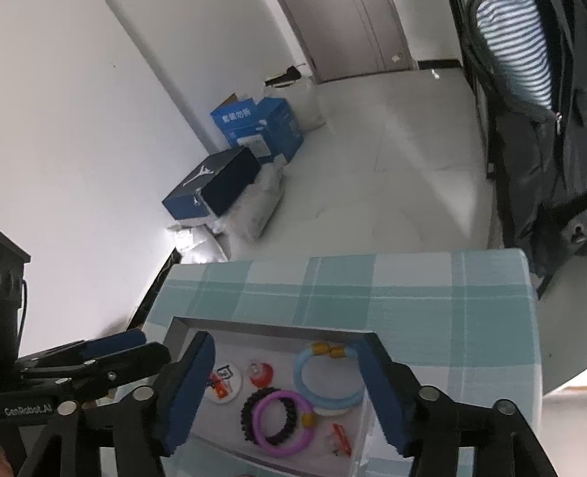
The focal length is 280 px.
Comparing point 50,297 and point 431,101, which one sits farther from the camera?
point 431,101

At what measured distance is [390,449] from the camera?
14.9cm

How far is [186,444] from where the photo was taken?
7.96 inches

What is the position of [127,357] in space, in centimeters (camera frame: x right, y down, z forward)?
(-9.0, 6.3, 12.3)

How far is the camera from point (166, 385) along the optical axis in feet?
0.24

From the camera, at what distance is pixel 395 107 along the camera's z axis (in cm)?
139.8

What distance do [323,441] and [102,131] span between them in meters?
1.12

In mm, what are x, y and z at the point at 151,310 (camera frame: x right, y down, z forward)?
(-200, 98, 349)

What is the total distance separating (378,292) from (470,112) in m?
1.39

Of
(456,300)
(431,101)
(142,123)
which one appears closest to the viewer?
(456,300)

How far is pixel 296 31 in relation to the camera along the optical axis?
184.1 cm

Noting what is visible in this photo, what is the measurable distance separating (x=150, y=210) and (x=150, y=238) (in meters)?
0.11

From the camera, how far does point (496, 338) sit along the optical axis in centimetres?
16.7

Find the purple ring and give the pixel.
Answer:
(283,424)

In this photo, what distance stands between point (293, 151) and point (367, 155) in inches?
15.63

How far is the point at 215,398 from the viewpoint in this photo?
221 millimetres

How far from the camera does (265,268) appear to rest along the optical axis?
1.036ft

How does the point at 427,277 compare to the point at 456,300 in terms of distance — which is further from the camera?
the point at 427,277
